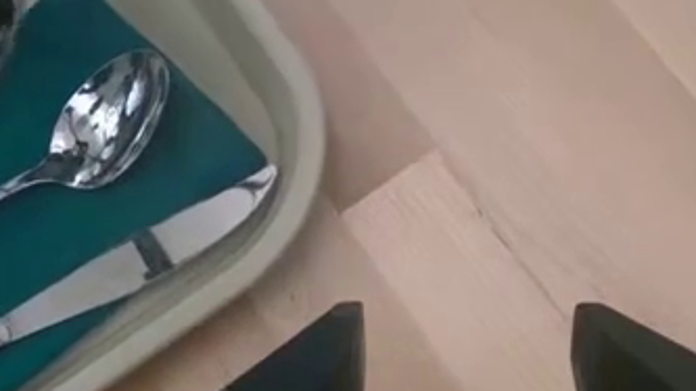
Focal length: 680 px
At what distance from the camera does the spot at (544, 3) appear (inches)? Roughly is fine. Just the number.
11
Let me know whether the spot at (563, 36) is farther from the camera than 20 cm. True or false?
True
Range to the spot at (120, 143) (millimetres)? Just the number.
268
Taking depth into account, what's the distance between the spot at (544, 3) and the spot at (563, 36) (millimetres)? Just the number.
17
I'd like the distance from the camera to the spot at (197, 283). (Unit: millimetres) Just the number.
253
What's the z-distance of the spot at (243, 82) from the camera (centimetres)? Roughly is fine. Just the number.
28
